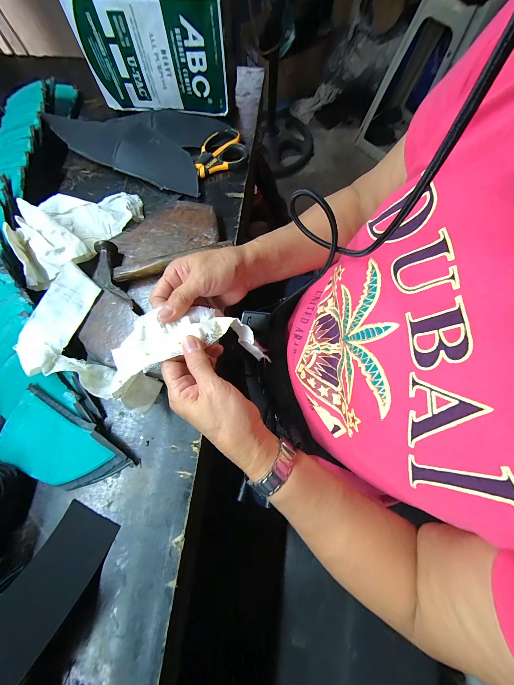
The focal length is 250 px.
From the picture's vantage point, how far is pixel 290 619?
17.19 inches

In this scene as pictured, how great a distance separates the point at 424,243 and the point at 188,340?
0.20 meters

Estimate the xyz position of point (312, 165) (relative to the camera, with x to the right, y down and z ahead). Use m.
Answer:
(0.302, -0.989, 1.351)

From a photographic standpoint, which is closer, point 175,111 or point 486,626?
point 486,626

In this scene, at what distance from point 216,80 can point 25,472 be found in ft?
2.08

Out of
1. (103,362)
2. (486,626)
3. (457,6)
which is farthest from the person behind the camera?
(457,6)

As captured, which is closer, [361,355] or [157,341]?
[361,355]

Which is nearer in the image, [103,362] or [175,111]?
[103,362]

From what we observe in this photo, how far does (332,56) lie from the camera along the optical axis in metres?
1.24

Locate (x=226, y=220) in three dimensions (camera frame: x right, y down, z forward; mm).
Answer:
(-51, -200, 393)

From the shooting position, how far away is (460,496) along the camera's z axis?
0.14 m

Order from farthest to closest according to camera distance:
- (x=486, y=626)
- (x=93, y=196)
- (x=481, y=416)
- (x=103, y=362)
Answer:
(x=93, y=196)
(x=103, y=362)
(x=486, y=626)
(x=481, y=416)

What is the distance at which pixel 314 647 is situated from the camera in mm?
427

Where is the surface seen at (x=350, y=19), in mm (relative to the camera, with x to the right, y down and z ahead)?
(437, -1524, 1137)

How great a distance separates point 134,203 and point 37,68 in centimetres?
47.2

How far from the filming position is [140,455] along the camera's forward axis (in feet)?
0.98

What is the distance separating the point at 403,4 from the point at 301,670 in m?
2.21

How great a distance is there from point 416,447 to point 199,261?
0.23 m

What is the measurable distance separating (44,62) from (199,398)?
81.1 centimetres

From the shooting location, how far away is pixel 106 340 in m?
0.32

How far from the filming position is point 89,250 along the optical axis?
339 mm

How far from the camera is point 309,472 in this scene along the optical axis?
0.754ft

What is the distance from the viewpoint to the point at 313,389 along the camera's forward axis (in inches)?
9.86
